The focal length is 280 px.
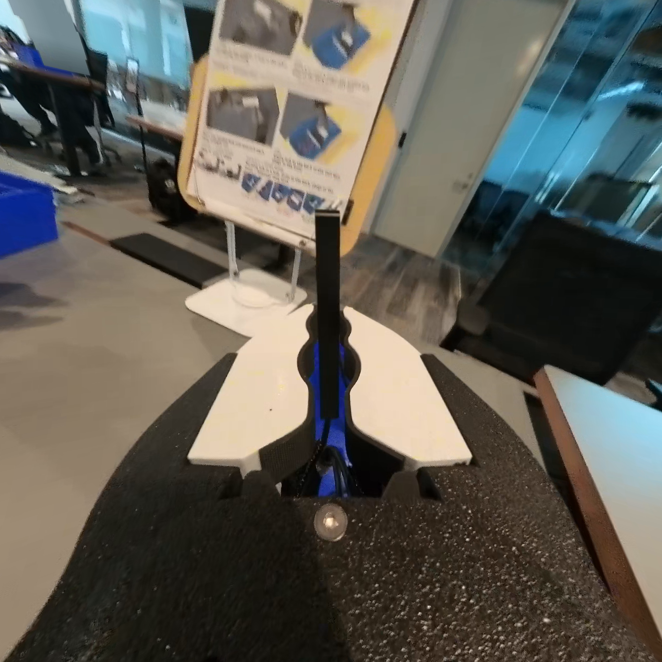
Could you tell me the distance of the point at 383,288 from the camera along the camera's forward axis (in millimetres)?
2542

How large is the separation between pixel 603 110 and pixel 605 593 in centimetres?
486.5

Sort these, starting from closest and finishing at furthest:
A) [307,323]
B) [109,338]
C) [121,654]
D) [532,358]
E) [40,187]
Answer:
[121,654] → [307,323] → [109,338] → [40,187] → [532,358]

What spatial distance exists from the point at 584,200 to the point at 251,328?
4.782 m

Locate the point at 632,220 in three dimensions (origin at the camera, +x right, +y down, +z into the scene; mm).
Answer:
(3921, -1431, 3608)

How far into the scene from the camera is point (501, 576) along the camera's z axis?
4.2cm

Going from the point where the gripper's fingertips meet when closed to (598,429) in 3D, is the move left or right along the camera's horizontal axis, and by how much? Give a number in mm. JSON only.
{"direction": "right", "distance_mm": 420}

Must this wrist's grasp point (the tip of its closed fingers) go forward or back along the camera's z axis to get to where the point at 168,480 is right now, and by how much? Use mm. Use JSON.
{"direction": "back", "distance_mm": 85}

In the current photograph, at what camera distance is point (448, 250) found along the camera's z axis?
380.2 centimetres

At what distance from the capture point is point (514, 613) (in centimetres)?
3.9

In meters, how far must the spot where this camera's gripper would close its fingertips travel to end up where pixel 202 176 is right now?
0.477

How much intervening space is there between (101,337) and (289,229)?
32.4cm

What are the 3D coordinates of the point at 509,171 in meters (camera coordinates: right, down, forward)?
(2.082, -1.861, 3.242)

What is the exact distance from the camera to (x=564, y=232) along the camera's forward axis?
0.880 metres

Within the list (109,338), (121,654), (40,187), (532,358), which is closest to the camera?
(121,654)

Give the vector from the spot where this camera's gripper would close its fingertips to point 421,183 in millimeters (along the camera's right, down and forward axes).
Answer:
(1099, -1772, 3216)

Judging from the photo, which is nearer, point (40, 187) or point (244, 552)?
point (244, 552)

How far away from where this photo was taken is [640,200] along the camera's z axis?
346.3cm

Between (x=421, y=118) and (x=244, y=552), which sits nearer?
(x=244, y=552)

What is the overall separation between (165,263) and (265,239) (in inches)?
86.52

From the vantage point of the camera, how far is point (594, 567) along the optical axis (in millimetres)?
319

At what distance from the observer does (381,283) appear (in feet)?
8.503

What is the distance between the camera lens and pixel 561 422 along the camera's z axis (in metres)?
0.436

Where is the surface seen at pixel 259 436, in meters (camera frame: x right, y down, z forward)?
(-0.017, 0.026, 0.067)

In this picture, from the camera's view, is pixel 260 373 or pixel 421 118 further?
pixel 421 118

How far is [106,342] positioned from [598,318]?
127.1 cm

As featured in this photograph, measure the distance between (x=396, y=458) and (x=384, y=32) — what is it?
0.535 metres
